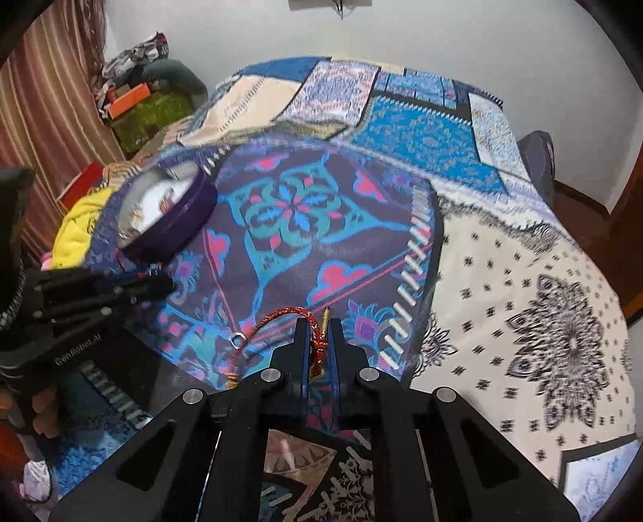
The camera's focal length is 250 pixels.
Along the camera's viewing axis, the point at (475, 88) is 409 millimeters out.
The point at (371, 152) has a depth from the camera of 277 millimeters.
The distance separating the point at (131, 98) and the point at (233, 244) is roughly 1570 millimeters.
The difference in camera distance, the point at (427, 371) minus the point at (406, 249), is -27 millimeters.
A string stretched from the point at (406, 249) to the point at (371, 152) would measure 180 millimeters.
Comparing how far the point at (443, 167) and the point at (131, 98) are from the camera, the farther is the point at (131, 98).
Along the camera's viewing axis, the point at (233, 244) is 173 millimeters out.
